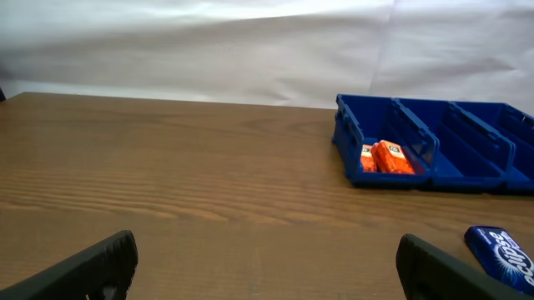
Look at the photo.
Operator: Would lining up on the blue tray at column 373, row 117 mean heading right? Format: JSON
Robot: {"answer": true}
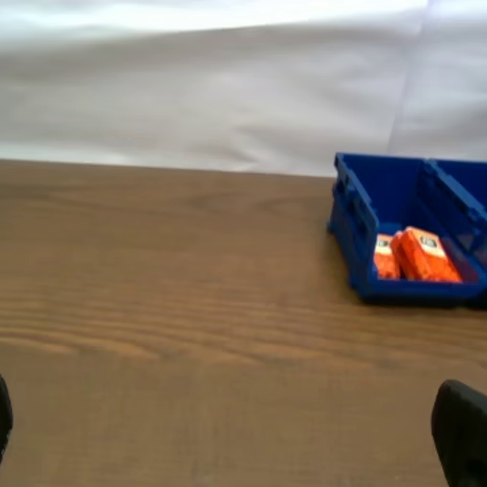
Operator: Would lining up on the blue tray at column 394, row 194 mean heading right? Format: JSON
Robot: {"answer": true}
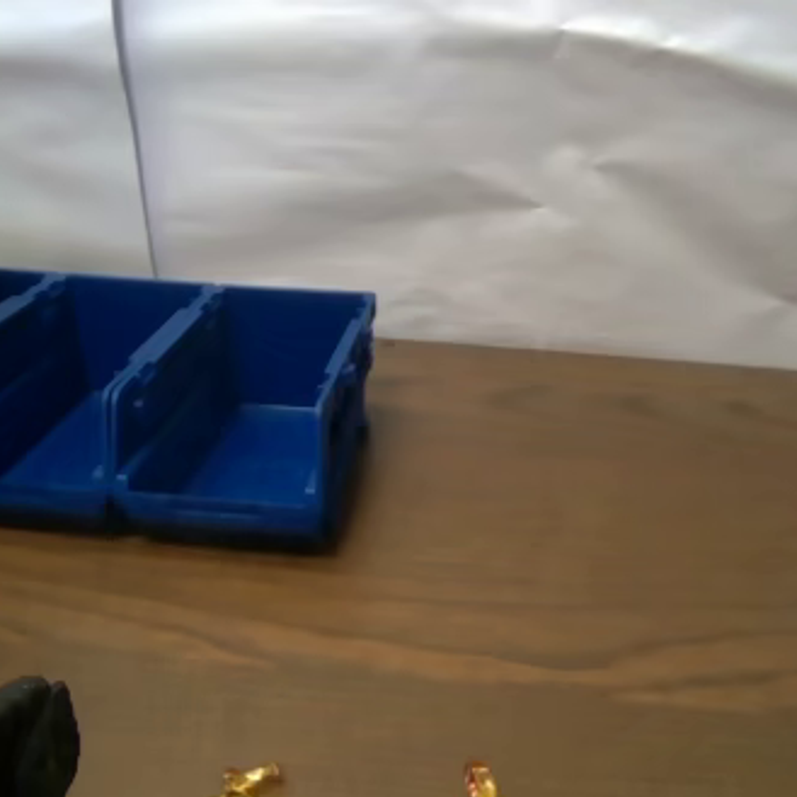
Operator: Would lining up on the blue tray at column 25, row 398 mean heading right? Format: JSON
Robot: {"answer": false}
